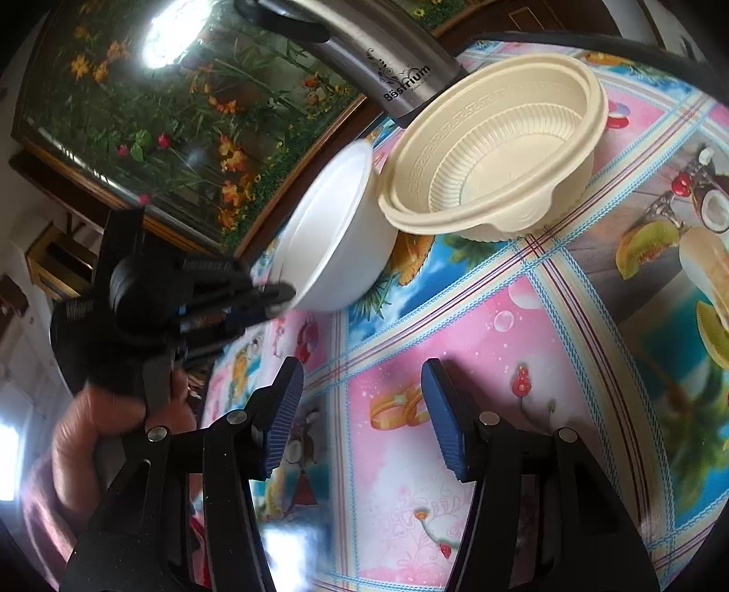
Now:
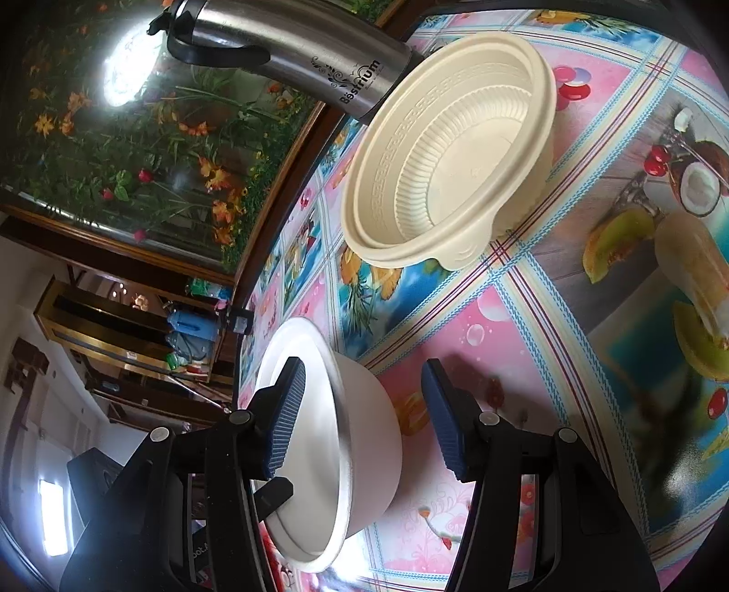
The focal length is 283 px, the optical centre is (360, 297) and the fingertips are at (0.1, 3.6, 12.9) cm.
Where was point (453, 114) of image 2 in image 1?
[497, 124]
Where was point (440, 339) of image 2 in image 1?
[464, 325]
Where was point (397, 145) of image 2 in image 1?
[441, 140]
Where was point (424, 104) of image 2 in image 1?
[473, 109]
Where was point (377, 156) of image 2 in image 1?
[419, 146]
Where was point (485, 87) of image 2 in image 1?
[534, 104]
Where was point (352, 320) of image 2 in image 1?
[361, 304]
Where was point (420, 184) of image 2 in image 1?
[455, 181]
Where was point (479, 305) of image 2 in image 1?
[510, 293]
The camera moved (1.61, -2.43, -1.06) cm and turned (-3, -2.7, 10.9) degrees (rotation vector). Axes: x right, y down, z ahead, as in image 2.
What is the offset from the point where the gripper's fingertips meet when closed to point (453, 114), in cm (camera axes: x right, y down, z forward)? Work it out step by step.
Match in image 1: (497, 124)
Lens distortion: too large to triangulate
Estimated depth: about 15.1 cm
Right of the camera: about 6.2 cm
Down from the camera: about -12.2 cm
Offset = (right, down, depth) - fingertips = (6.2, -12.2, 15.1) - (0.1, 3.6, 12.9) = (6.1, -15.8, 2.2) cm
Would closing now pinch that exact spot? no
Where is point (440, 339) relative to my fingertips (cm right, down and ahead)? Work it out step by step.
Match in image 1: (464, 325)
Lens distortion: small
With the camera's turn undone = (464, 325) rotated by (3, 2.7, -10.9) degrees = (481, 289)
Disparity in y = 289 - 339 = -50 px
Pixels from centre = 289 - 297 = -8 px
Depth = (focal length * move down - pixels from centre * move ahead) / disparity = (283 * (-2.43) - (-8) * (-1.06)) / (-50) = (-687.69 - 8.48) / (-50) = -696.17 / (-50) = 13.9 cm
Right of the camera: about 4.1 cm
Down from the camera: about 2.1 cm
Offset = (right, down, depth) - fingertips = (4.1, 2.1, 13.9) - (0.1, 3.6, 12.9) = (4.0, -1.5, 1.0) cm
Would closing now pinch that exact spot? maybe
